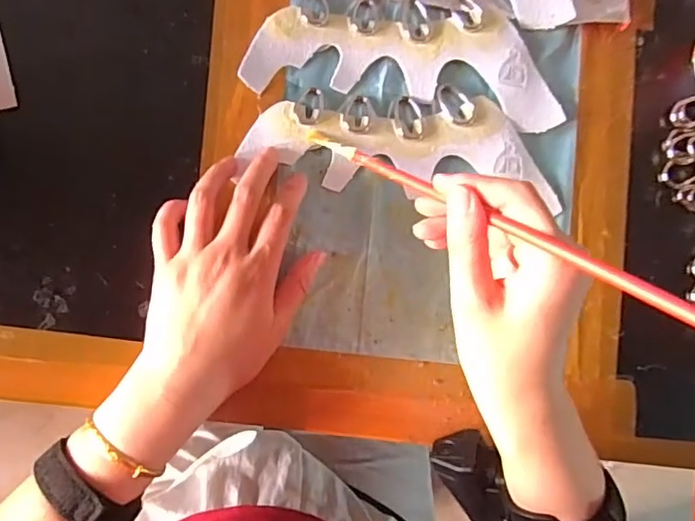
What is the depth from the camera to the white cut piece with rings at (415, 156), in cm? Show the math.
Edge pixels: (236, 151), (551, 186)
Physical span across the view ≈ 21.3 cm
Apparent span = √((551 − 236)² + (186 − 151)²) = 317 px
Focal length ≈ 550 px
Depth = focal length × physical span ÷ apparent span = 550 × 21.3 ÷ 317 = 37.0 cm
